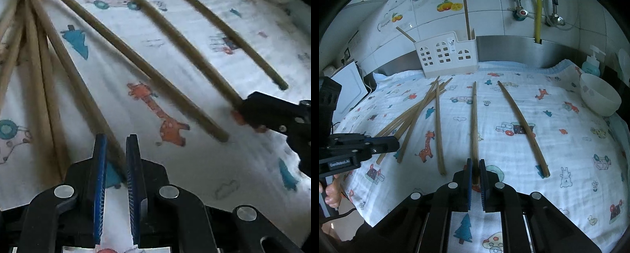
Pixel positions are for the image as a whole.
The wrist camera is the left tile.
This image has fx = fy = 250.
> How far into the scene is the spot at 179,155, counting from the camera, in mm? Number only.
160
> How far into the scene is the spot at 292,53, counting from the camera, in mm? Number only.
300
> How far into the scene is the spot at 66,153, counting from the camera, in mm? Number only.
129
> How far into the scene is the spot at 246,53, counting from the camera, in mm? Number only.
247
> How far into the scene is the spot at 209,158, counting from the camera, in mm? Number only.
168
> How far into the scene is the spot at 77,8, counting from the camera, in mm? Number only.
169
